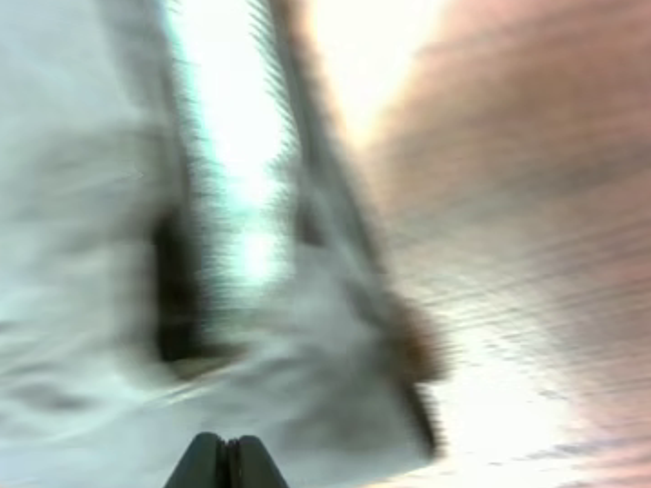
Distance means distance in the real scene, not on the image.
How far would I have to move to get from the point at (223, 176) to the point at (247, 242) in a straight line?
~23 mm.

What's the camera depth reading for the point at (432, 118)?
~164 mm.

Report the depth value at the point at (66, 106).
~184 mm.

